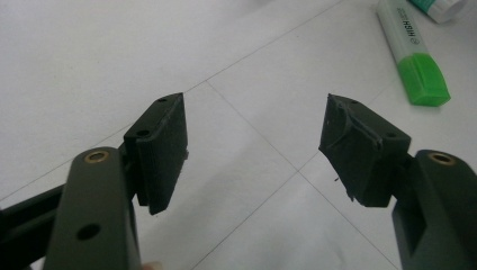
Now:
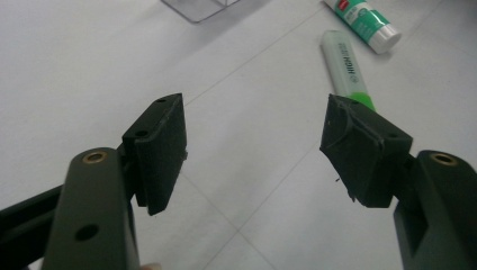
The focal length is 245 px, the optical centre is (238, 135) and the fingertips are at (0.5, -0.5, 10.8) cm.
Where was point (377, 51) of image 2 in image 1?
[437, 20]
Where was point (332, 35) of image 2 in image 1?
[389, 1]
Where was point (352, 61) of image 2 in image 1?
[412, 24]
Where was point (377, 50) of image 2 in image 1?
[437, 19]
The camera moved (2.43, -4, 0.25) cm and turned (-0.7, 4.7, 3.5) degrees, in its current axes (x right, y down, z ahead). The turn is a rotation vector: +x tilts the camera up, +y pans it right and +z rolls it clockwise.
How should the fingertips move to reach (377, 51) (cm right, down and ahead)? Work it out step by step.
In image 1: (437, 20)
Lens distortion: small
Corrected for the turn = (437, 20) rotated by (0.7, -4.7, -3.5) degrees = (400, 12)
Disparity in y = 12 - 51 = -39 px
Pixels from centre = 12 - 135 = -123 px
Depth = (focal length * move down - pixels from centre * move ahead) / disparity = (245 * (-4) - (-123) * 0.25) / (-39) = (-980 - (-30.75)) / (-39) = -949.25 / (-39) = 24.3 cm
Right of the camera = (x - centre x) * depth / focal length = (377 - 238) * 24.3 / 245 = 13.8 cm
Down from the camera = (y - centre y) * depth / focal length = (51 - 135) * 24.3 / 245 = -8.3 cm
Offset = (right, down, depth) - fingertips = (13.8, -8.3, 24.3) - (0.5, -0.5, 10.8) = (13.3, -7.8, 13.5) cm
Between the fingers? no
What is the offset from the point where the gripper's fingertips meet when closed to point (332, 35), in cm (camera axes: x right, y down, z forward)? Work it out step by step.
In image 1: (389, 1)
Lens distortion: small
Corrected for the turn = (389, 1) rotated by (0.7, -4.7, -3.5) degrees = (355, -5)
Disparity in y = -5 - 35 = -40 px
Pixels from centre = -5 - 135 = -140 px
Depth = (focal length * move down - pixels from centre * move ahead) / disparity = (245 * (-4) - (-140) * 0.25) / (-40) = (-980 - (-35)) / (-40) = -945 / (-40) = 23.6 cm
Right of the camera = (x - centre x) * depth / focal length = (332 - 238) * 23.6 / 245 = 9.1 cm
Down from the camera = (y - centre y) * depth / focal length = (35 - 135) * 23.6 / 245 = -9.6 cm
Offset = (right, down, depth) - fingertips = (9.1, -9.6, 23.6) - (0.5, -0.5, 10.8) = (8.6, -9.1, 12.8) cm
Between the fingers? no
